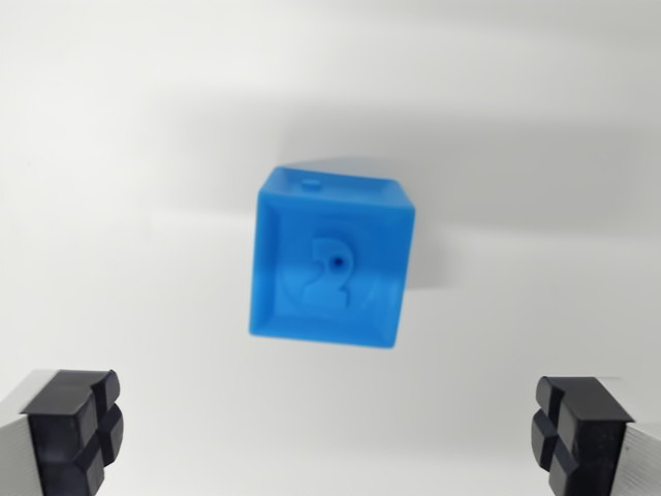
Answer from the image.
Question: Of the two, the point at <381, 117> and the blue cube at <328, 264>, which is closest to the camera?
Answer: The blue cube at <328, 264>.

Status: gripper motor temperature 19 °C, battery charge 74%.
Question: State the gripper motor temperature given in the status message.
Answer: 19 °C

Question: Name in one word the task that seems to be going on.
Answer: Grasping

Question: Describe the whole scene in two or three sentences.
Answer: A blue plastic cube with a raised number 2 and a small hole on its face sits on a plain white surface. Dark gripper fingers show at the lower left and lower right corners, and soft grey shadows fall across the surface.

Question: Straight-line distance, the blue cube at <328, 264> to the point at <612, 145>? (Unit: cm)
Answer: 13 centimetres.

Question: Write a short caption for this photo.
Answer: Blue cube between gripper fingers

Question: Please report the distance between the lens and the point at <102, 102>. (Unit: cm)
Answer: 22 centimetres.

